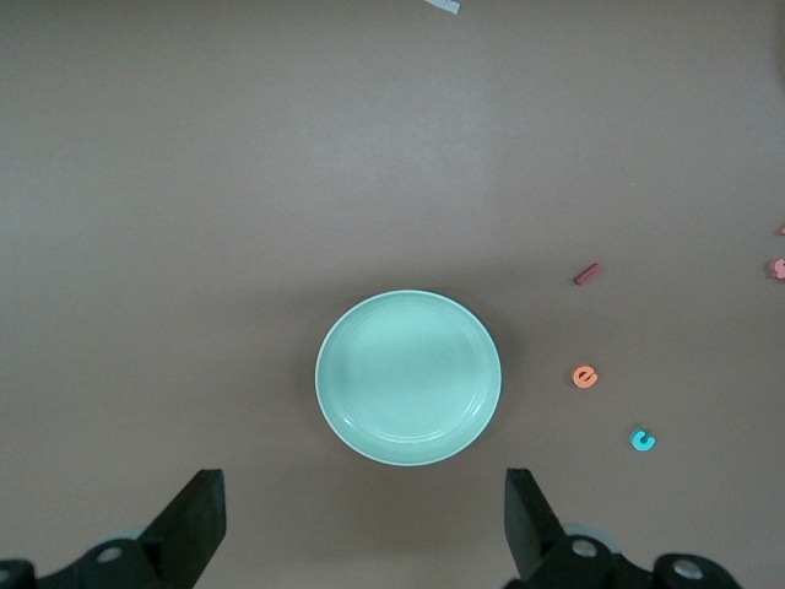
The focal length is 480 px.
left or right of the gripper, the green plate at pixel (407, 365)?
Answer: right
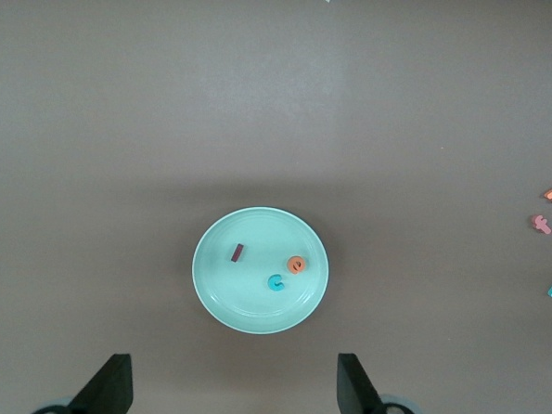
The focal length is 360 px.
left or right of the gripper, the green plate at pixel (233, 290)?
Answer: left
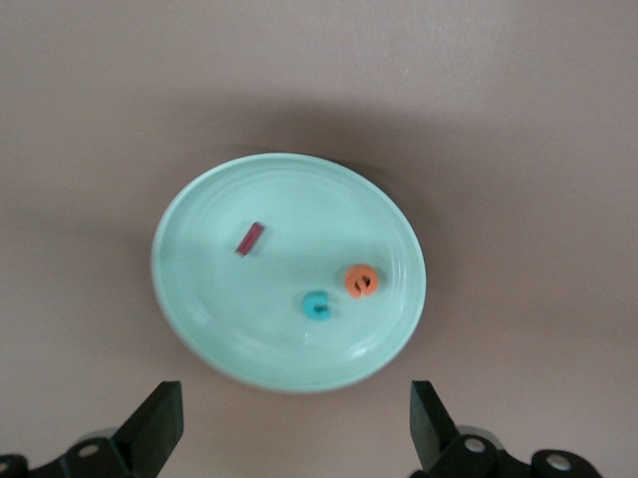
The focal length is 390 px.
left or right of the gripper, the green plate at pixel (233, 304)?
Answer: left
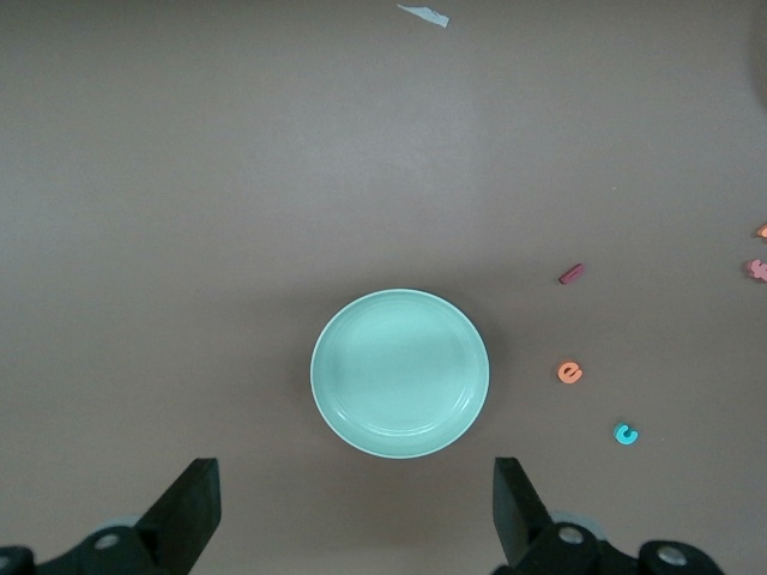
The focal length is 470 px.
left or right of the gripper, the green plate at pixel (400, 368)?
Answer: right
